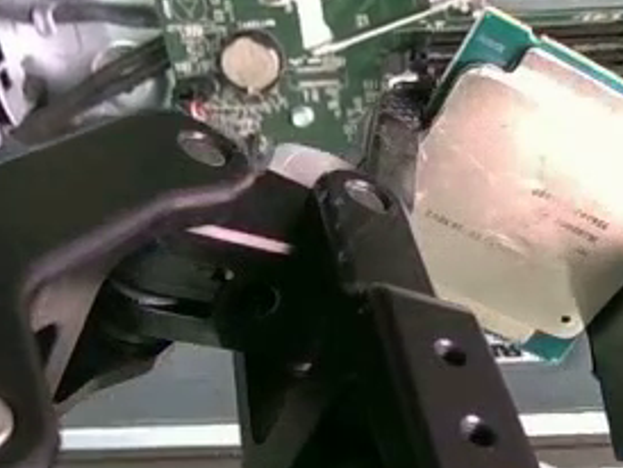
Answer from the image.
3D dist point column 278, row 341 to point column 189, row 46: 23.6 cm
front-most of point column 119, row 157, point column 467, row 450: point column 467, row 450
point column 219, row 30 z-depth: 32.7 cm
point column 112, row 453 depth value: 23.4 cm
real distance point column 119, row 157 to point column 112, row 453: 14.7 cm
